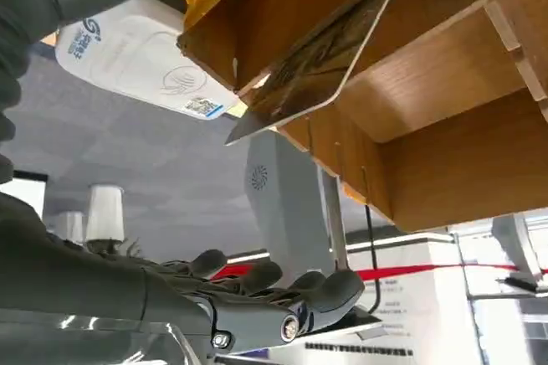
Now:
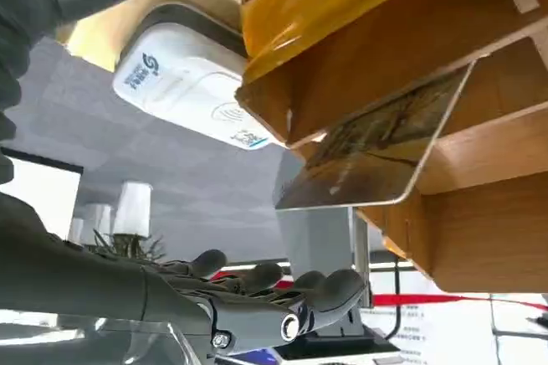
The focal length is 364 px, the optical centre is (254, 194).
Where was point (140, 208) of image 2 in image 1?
[111, 211]
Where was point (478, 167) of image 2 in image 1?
[425, 107]
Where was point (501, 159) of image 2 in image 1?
[444, 95]
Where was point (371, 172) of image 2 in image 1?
[308, 88]
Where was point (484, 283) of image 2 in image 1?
[440, 217]
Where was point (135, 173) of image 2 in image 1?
[103, 177]
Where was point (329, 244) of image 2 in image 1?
[303, 226]
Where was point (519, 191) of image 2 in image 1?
[464, 125]
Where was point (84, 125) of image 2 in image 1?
[44, 131]
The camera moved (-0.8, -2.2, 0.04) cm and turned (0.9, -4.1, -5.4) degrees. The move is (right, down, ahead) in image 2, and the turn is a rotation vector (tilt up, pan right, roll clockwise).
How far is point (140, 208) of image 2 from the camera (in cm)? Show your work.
Same point in image 1: (111, 211)
Lens distortion: small
Without the rotation = (111, 211) rotated by (-0.9, 4.1, 5.4) degrees = (139, 204)
Disparity in y = 204 - 208 = -4 px, too small to triangulate
Estimated depth ~ 304.7 cm
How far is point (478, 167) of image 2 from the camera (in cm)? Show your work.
Same point in image 1: (425, 107)
Lens distortion: small
Without the rotation = (425, 107) rotated by (-0.9, 4.1, 5.4) degrees = (465, 128)
Disparity in y = 128 - 167 = -39 px
Pixels from centre = 128 - 194 = -66 px
Depth = (focal length * move down - pixels from centre * move ahead) / disparity = (364 * (-2.2) - (-66) * 0.04) / (-39) = (-800.8 - (-2.64)) / (-39) = -798.16 / (-39) = 20.5 cm
